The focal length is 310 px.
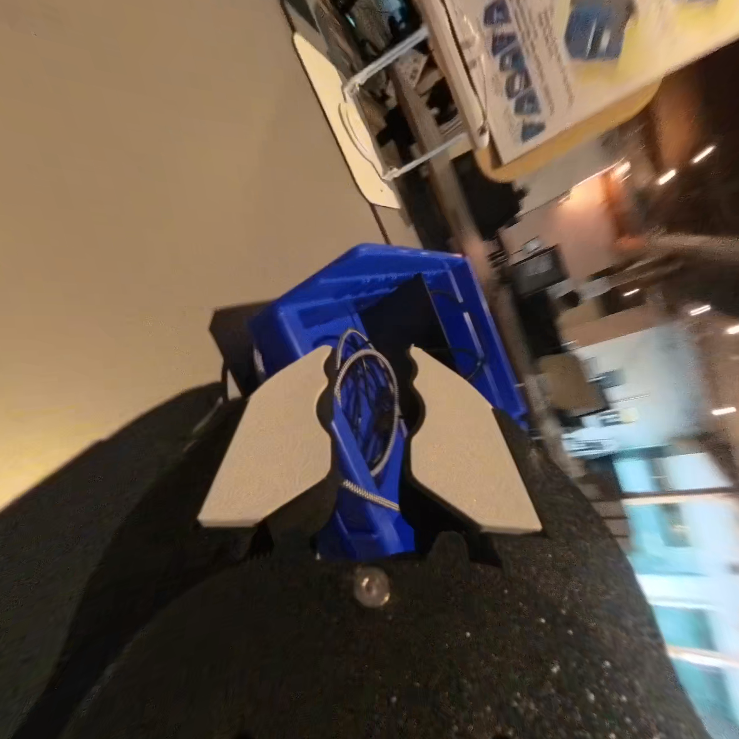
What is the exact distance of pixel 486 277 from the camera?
184.9cm

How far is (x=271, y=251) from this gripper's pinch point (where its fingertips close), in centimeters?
15.4

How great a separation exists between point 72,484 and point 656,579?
7.365m

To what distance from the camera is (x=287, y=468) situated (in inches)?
2.81

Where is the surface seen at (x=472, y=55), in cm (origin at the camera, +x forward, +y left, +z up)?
(42.4, -14.1, 42.9)

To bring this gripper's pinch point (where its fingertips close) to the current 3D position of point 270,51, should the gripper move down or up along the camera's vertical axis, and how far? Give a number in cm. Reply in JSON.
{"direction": "up", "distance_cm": 34.1}

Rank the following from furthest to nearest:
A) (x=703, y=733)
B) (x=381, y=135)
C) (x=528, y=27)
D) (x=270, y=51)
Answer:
1. (x=381, y=135)
2. (x=528, y=27)
3. (x=270, y=51)
4. (x=703, y=733)

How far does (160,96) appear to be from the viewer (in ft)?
0.667

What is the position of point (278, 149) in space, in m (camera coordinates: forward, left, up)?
(0.296, 0.087, 0.210)

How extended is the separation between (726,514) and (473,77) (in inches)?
281.53

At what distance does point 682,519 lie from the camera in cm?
486.9

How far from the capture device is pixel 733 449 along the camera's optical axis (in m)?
4.954

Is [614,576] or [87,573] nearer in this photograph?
[614,576]

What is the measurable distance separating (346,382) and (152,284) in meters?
0.150

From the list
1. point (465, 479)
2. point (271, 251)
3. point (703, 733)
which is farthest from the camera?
point (271, 251)

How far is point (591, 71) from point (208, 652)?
63.8 cm

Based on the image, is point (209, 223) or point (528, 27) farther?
point (528, 27)

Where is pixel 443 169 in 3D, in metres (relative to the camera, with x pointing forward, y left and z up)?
(1.706, -0.405, 1.100)

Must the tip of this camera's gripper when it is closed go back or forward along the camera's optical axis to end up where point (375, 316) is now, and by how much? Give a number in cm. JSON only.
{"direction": "forward", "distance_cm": 15.6}

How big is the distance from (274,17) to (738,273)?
568.6 centimetres

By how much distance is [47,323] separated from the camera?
0.124 m

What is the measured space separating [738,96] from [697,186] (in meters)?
1.295

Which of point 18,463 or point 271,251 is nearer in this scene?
point 18,463

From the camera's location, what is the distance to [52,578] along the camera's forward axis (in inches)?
4.14

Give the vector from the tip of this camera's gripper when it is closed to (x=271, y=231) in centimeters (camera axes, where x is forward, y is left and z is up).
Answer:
(11.2, 8.0, 10.2)

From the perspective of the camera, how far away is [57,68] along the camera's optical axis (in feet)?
0.514

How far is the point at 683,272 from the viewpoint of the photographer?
188.96 inches
